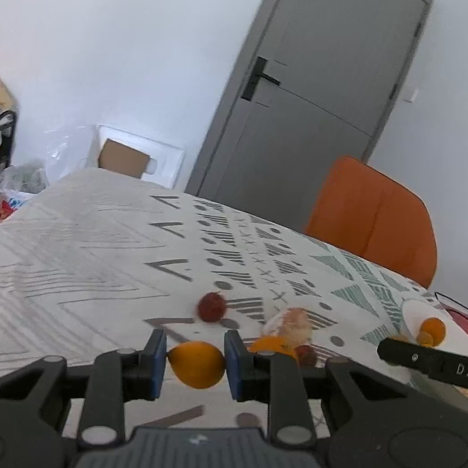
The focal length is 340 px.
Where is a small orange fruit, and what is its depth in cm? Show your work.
Pixel: (196, 363)
Endpoints: (175, 375), (220, 352)
Size in pixels = sqrt((220 - 175)**2 + (375 - 352)**2) = 51 px
Physical size ~ 2.1 cm
Depth = focal length * physical size / size in pixels = 340 * 2.1 / 51 = 14.0 cm
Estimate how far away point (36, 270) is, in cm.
24.3
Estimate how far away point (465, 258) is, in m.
0.908
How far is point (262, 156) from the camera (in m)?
1.642
